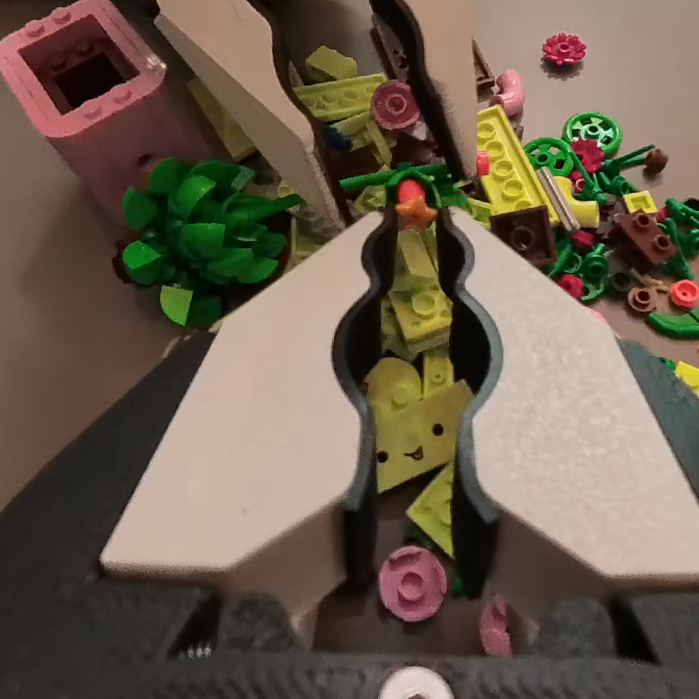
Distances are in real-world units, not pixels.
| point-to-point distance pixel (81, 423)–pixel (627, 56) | 8.4 inches |
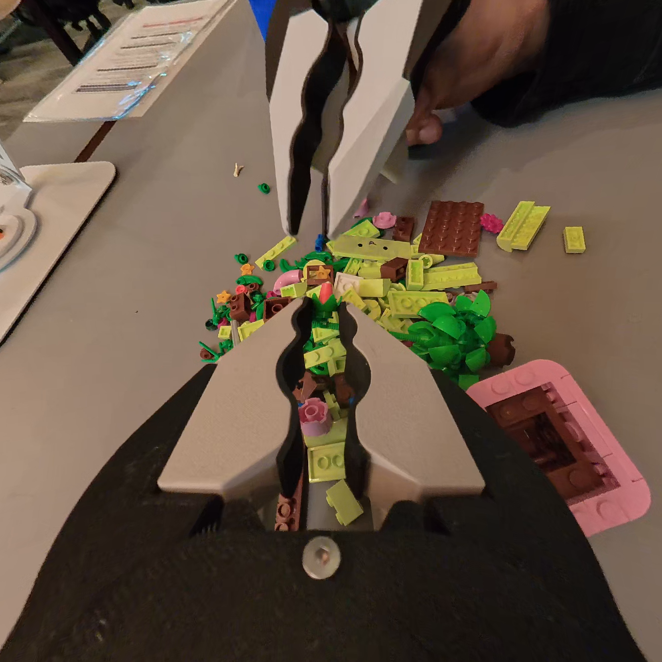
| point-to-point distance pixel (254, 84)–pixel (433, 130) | 9.7 inches |
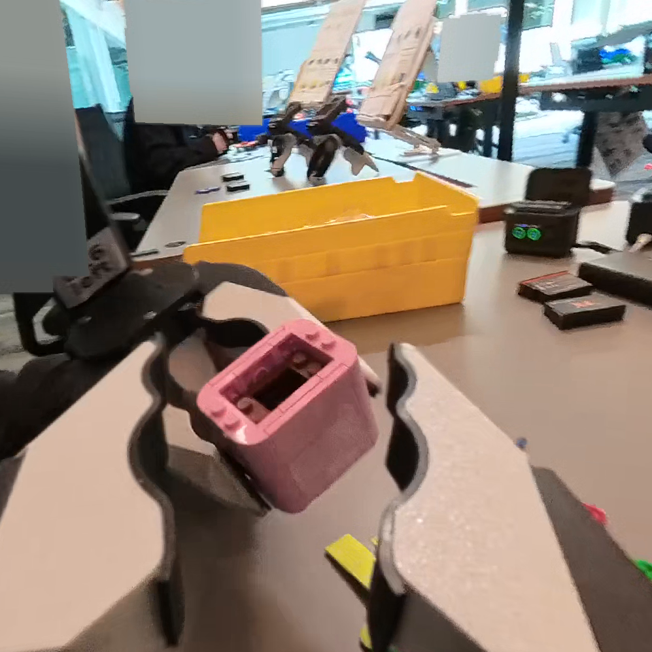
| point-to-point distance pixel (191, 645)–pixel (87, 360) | 5.5 inches |
